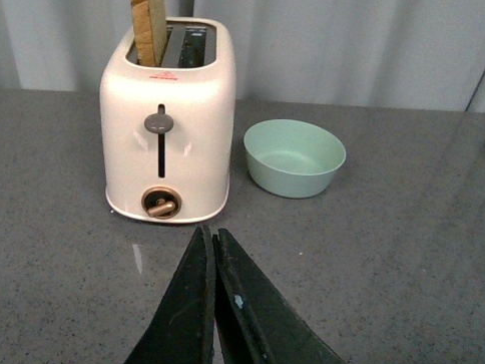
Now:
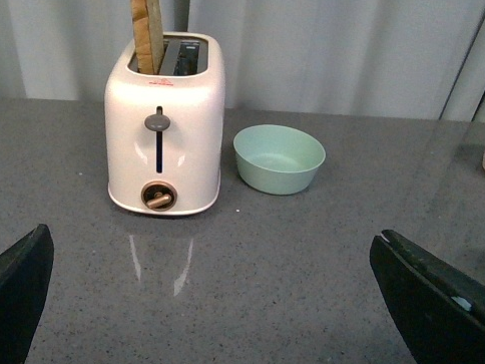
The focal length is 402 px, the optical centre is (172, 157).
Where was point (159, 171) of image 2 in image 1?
[162, 176]
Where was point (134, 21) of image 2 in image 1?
[133, 5]
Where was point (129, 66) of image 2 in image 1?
[128, 57]
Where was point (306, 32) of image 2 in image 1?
[322, 16]
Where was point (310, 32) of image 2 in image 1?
[327, 16]
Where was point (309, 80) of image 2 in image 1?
[324, 69]
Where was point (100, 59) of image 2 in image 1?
[99, 47]
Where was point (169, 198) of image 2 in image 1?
[173, 205]
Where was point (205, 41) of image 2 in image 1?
[213, 27]
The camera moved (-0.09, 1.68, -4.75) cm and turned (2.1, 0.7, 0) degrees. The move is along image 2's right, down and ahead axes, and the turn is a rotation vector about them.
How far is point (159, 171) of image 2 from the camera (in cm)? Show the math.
In image 1: (162, 176)
Lens distortion: small
With the camera's turn undone = (162, 176) rotated by (-2.1, -0.7, 0) degrees = (157, 191)
Disparity in y = 191 - 171 = 20 px
Pixels from centre = 191 - 157 = 34 px
Depth = (focal length * move down - pixels from centre * move ahead) / disparity = (402 * 1.68 - 34 * (-4.75)) / 20 = (675.36 - (-161.5)) / 20 = 836.86 / 20 = 41.8 cm
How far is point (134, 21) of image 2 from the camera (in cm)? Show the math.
In image 1: (133, 5)
Lens distortion: small
With the camera's turn undone = (133, 5) rotated by (-2.1, -0.7, 0) degrees = (129, 21)
Disparity in x = 129 - 134 = -5 px, too small to triangulate
Estimated depth: about 42.9 cm
